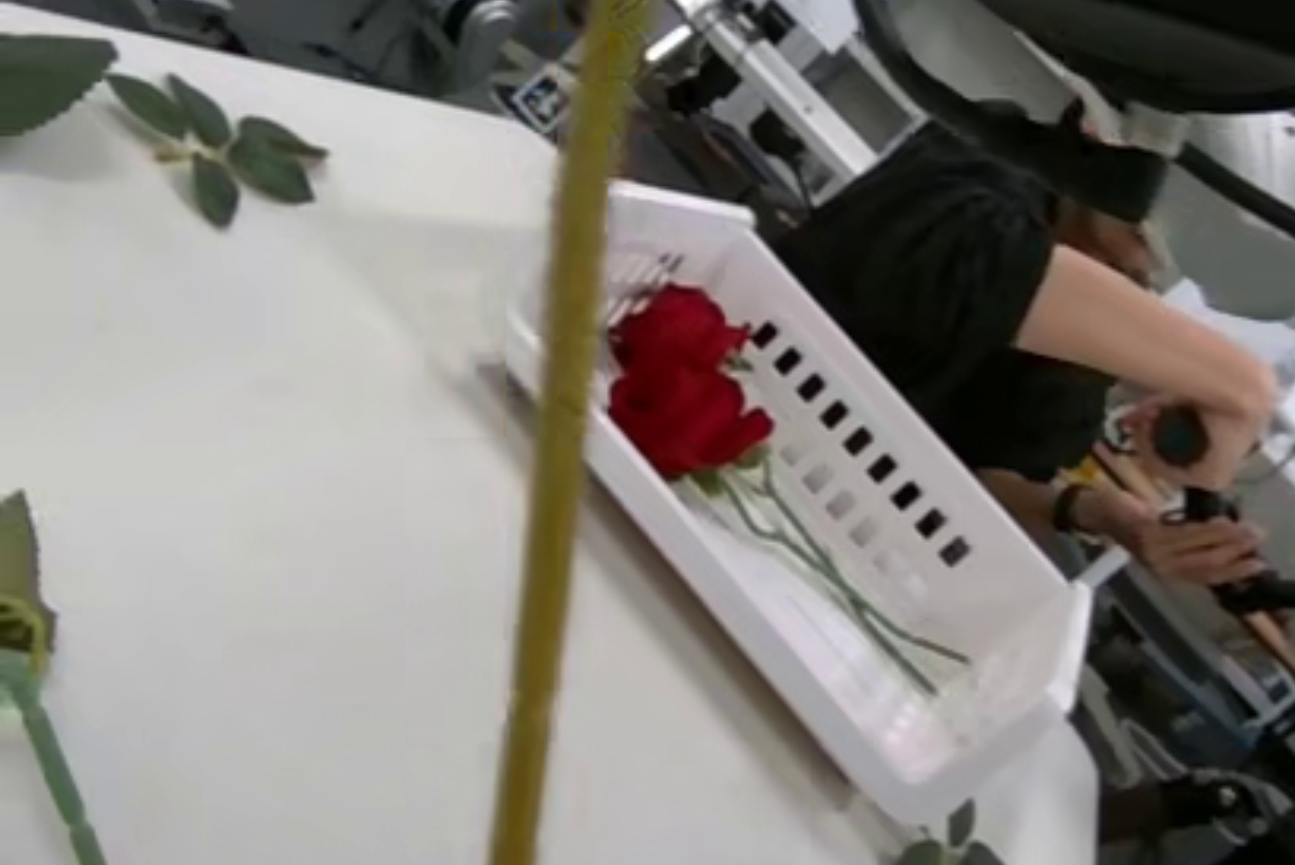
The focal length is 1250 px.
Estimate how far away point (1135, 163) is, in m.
0.196
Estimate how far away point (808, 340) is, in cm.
87.8
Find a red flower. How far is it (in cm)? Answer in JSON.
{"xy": [682, 416], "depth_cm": 67.8}
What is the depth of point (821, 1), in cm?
304.9
